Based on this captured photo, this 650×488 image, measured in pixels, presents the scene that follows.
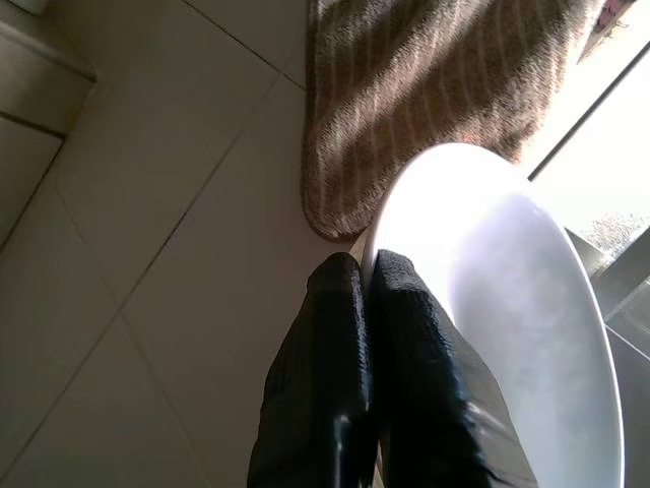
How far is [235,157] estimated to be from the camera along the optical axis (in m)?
0.335

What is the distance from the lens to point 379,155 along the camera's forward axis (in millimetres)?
250

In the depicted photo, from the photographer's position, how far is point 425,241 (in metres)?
0.150

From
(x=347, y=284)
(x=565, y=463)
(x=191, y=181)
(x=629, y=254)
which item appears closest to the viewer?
(x=347, y=284)

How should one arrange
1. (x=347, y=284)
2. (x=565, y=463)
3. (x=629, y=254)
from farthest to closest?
(x=629, y=254) → (x=565, y=463) → (x=347, y=284)

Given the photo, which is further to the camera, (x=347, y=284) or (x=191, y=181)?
(x=191, y=181)

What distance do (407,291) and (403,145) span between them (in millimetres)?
189

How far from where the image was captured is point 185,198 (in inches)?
14.18

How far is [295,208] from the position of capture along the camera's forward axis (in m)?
0.286

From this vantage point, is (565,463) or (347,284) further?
(565,463)

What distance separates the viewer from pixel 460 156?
14.0 cm

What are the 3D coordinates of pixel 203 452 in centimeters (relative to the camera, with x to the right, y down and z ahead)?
(-8.6, 15.4, 29.4)

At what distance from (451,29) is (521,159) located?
0.096 metres

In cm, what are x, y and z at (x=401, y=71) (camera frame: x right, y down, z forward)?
(5.0, -10.6, 26.0)

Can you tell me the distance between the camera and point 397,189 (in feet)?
0.351

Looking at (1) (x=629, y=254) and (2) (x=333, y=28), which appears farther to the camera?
(2) (x=333, y=28)

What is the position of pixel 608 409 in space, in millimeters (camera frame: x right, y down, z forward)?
(120, 72, 171)

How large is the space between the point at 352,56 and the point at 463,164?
0.534ft

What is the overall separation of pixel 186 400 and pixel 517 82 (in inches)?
12.50

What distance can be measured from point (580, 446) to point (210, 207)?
286 mm

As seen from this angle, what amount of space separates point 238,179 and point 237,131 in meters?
0.043

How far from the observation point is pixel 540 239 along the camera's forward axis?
0.581ft

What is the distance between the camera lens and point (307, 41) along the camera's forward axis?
11.40 inches
